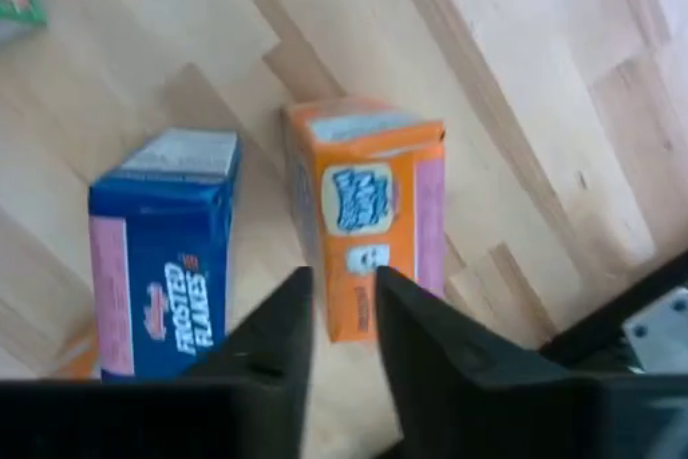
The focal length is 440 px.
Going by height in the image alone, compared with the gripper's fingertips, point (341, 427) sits lower.
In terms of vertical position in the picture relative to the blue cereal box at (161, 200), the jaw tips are further down.
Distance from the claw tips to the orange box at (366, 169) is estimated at 1.6 inches.
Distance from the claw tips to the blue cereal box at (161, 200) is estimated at 2.6 inches.
